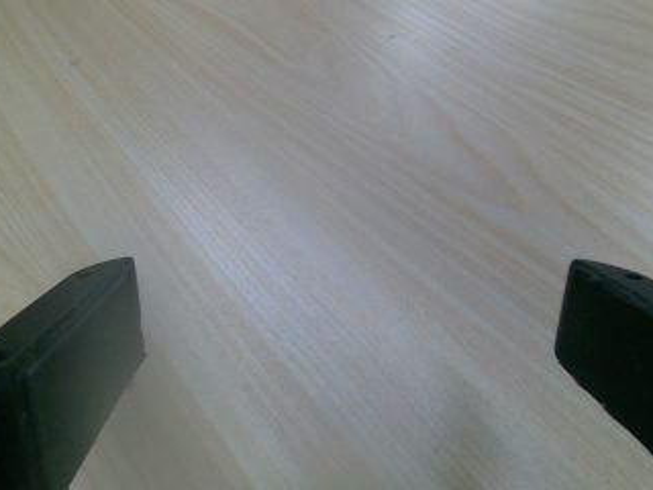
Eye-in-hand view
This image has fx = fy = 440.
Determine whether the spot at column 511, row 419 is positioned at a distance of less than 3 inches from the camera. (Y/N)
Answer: N
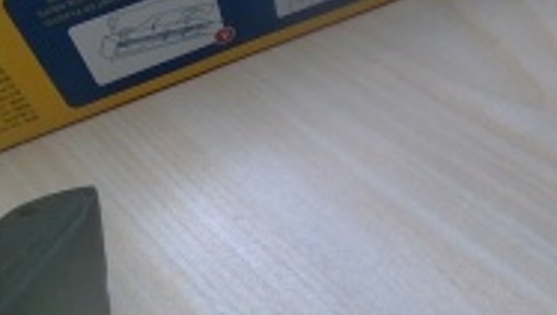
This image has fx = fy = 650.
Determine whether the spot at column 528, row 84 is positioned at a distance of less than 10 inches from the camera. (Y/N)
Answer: Y
